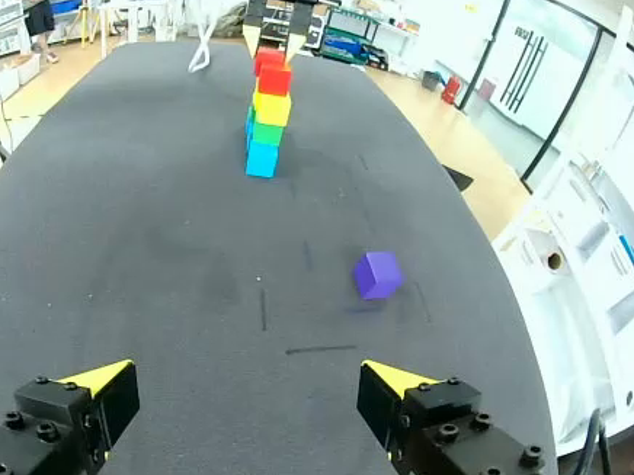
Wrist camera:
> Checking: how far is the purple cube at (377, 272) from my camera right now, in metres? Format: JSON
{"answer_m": 0.254}
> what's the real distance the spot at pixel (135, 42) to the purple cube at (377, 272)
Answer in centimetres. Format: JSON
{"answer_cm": 82.0}
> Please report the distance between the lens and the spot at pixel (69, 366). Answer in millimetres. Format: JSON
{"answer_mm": 145}
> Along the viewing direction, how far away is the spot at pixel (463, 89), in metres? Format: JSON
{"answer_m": 3.863}
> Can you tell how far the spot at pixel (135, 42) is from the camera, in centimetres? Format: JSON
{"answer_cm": 58.8}
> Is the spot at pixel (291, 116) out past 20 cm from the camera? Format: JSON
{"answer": true}
